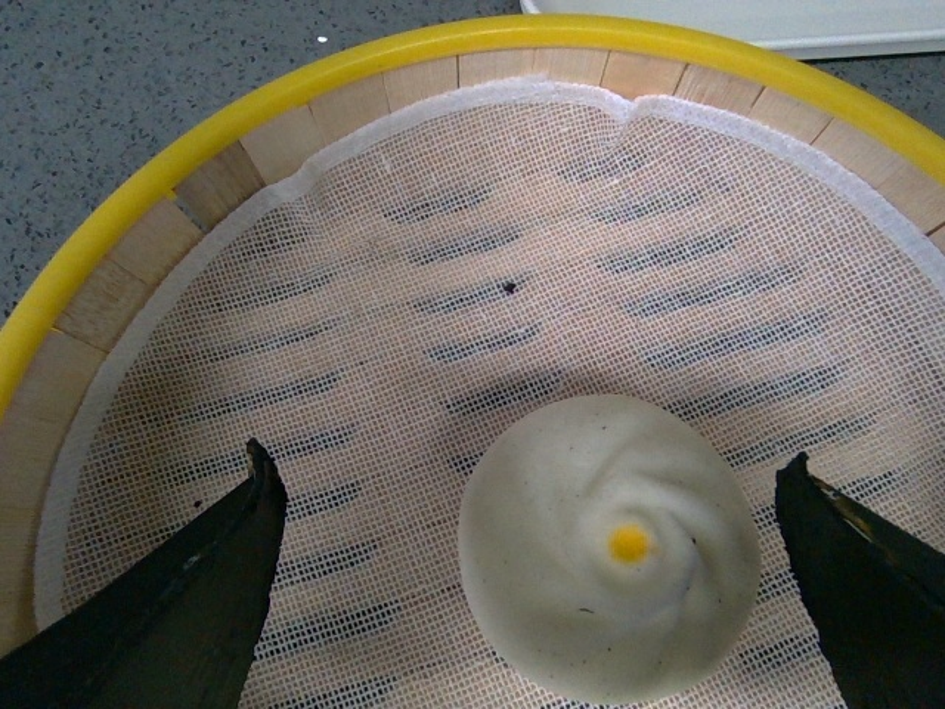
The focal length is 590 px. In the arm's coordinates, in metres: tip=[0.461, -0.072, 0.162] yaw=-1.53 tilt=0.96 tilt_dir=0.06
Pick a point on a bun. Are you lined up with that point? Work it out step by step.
Bun: at (609, 548)
Spot straight below the gripper: (523, 488)
Gap right in the image ~ 0.014 m
Gap up in the image ~ -0.011 m
Image right, in the arm's axes = (cos(yaw), sin(yaw)) = (cos(-1.53), sin(-1.53)) = (0.041, -0.999)
Image up, in the arm's axes = (-sin(yaw), cos(yaw)) = (0.999, 0.041)
Move = gap right * image right + gap up * image up = 0.014 * (0.041, -0.999) + (-0.011) * (0.999, 0.041) = (-0.010, -0.014) m
Target = tip + move = (0.461, -0.072) + (-0.010, -0.014) = (0.451, -0.086) m
Length of the move = sqrt((-0.010)**2 + (-0.014)**2) = 0.017 m
Lined up (within 0.02 m)? 0.017 < 0.02, so yes
